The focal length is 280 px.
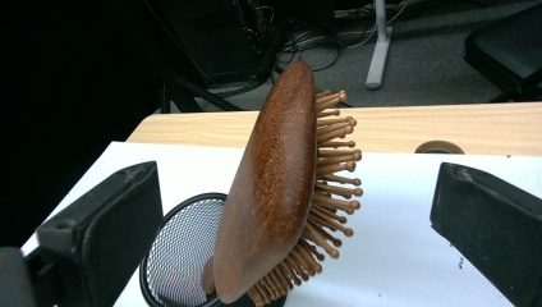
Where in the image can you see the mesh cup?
(182,255)

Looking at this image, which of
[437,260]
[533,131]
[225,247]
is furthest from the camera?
[533,131]

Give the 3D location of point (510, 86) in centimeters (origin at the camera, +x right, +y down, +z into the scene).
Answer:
(53.2, -14.8, 61.1)

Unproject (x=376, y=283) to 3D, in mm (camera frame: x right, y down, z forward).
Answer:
(88, 109, 230)

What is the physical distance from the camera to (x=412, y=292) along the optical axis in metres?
0.218

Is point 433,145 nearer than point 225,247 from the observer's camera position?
No

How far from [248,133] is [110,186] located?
15.27 inches

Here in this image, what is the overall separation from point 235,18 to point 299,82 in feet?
5.022

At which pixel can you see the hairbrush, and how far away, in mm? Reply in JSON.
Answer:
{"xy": [271, 186], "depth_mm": 80}

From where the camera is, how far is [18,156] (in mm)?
1035

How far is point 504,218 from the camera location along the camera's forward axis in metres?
0.066

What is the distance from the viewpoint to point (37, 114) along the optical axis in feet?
3.537

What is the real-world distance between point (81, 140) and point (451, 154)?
1.417 metres

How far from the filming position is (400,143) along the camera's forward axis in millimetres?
338

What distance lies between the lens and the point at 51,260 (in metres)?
0.054

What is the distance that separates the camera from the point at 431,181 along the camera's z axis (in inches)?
10.62

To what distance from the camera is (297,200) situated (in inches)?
2.96

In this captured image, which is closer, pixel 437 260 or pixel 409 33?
pixel 437 260

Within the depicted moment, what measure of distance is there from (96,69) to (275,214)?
4.916ft
